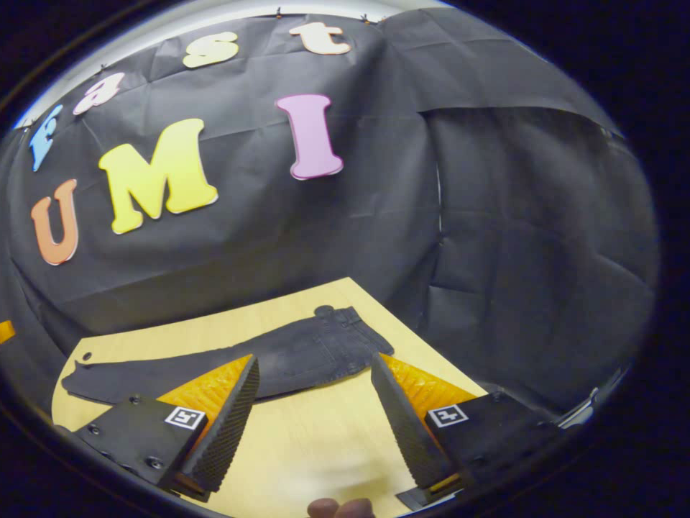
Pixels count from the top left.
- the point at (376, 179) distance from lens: 70.8 centimetres.
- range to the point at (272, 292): 69.7 centimetres.
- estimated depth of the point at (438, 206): 80.8 centimetres.
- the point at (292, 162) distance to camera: 58.0 centimetres.
